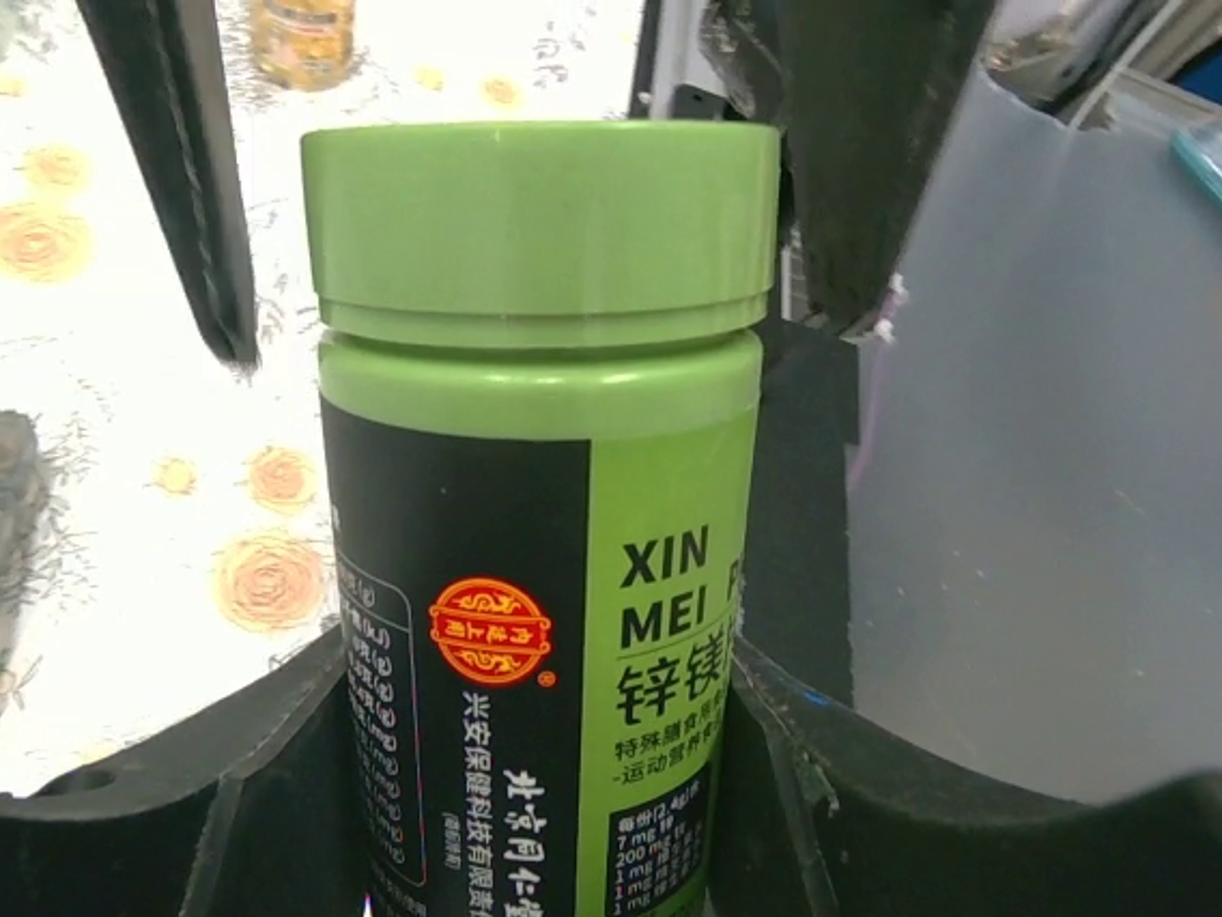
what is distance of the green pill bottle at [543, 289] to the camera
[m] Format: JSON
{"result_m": 0.07}
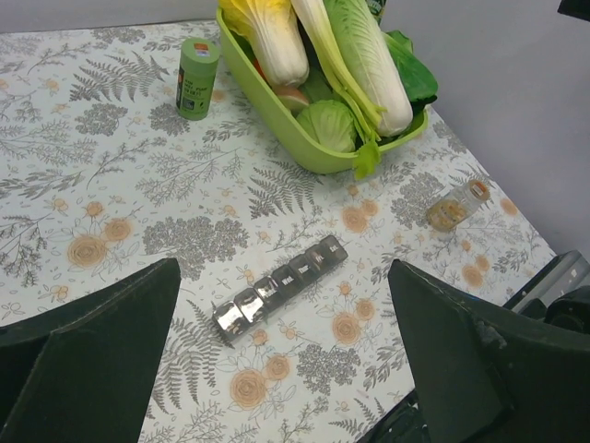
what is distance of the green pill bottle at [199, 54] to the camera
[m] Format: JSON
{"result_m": 0.47}
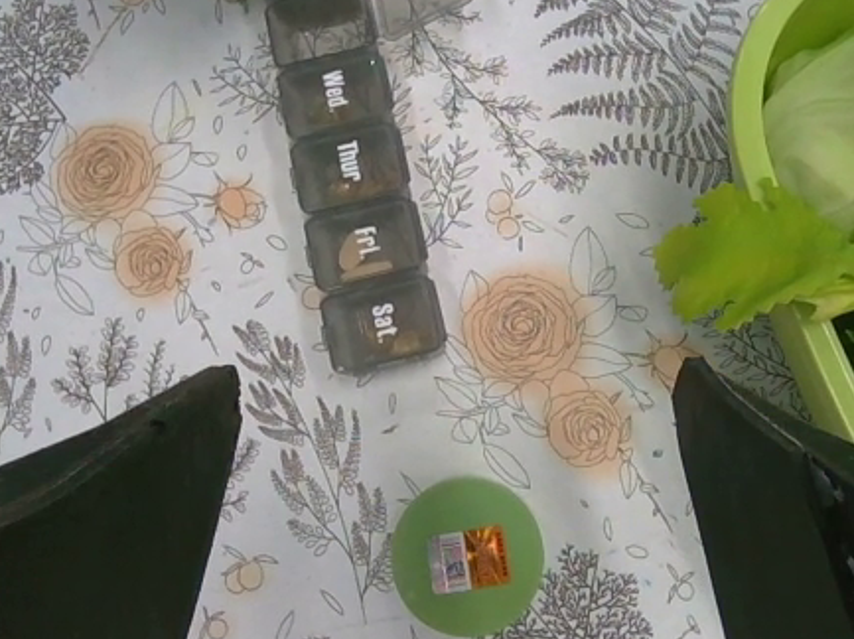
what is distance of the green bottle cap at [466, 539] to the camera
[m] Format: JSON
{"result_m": 0.25}
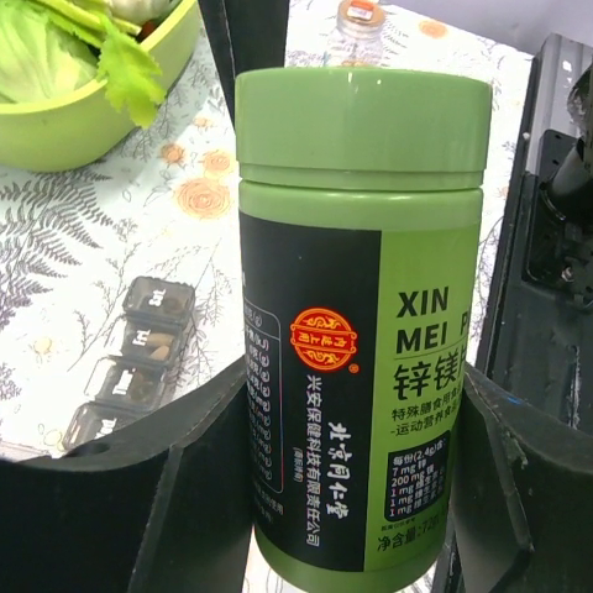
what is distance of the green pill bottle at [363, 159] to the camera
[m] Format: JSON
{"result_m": 0.07}
